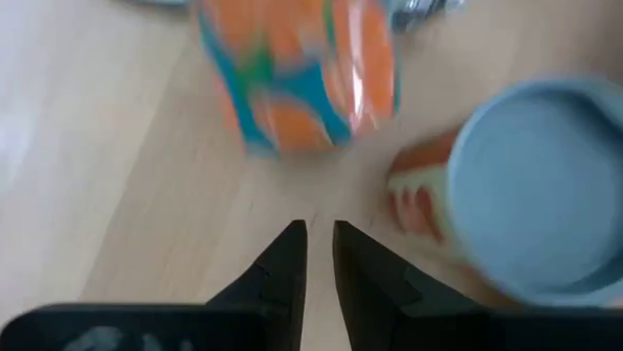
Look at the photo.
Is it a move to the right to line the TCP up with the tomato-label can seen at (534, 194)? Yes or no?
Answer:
yes
